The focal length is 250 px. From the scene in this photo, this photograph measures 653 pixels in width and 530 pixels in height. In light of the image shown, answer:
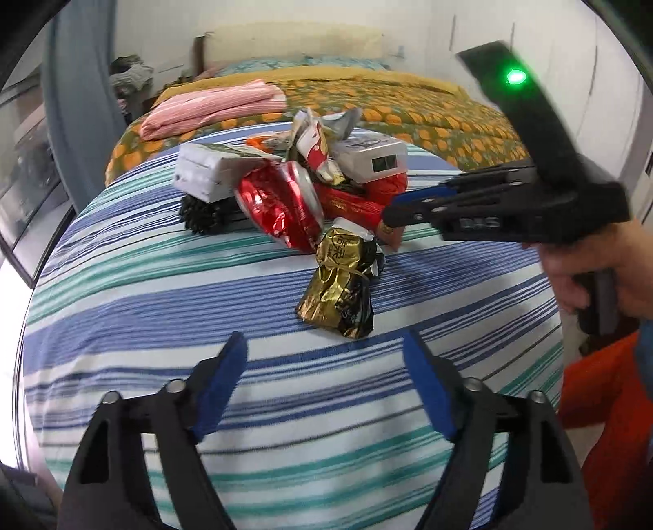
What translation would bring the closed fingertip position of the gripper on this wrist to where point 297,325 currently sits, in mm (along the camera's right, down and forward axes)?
(-18, 0, 32)

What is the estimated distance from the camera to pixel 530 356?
143 mm

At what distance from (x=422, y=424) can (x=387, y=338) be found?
0.061 meters

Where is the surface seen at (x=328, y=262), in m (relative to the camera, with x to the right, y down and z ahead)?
(0.002, -0.007, 0.168)

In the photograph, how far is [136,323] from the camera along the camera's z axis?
15.1 cm

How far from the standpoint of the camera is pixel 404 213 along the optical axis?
0.571 ft

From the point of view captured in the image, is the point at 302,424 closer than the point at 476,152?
Yes

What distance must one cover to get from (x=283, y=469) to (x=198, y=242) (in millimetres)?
196

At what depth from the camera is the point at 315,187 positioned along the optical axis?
20.8 cm

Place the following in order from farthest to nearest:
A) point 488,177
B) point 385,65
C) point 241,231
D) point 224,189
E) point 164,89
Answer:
point 385,65
point 164,89
point 241,231
point 224,189
point 488,177

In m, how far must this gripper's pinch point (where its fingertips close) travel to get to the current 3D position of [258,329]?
0.053

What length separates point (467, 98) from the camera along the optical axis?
3.721ft

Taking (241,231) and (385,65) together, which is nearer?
(241,231)

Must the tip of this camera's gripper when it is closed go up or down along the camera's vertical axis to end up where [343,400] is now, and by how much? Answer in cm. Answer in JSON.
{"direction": "down", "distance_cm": 3.8}

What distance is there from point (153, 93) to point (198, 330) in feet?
8.362

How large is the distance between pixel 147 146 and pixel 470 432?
638 mm

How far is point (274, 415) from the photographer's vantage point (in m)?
0.122

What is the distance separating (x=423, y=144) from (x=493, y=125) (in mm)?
495

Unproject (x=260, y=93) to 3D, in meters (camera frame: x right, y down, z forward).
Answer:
(-0.146, -0.401, 0.437)

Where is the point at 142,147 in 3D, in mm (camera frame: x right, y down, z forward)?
(-402, -276, 387)

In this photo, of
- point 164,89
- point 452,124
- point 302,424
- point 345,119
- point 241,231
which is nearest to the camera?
point 302,424

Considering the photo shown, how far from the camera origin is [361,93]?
70.4 centimetres

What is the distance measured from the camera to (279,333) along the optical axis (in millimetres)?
157

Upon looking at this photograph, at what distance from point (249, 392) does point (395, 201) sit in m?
0.184

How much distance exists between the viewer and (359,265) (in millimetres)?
166

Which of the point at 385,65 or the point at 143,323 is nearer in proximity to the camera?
the point at 143,323

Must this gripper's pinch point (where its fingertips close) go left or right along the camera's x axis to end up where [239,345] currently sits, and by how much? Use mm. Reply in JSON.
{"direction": "left", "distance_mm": 39}
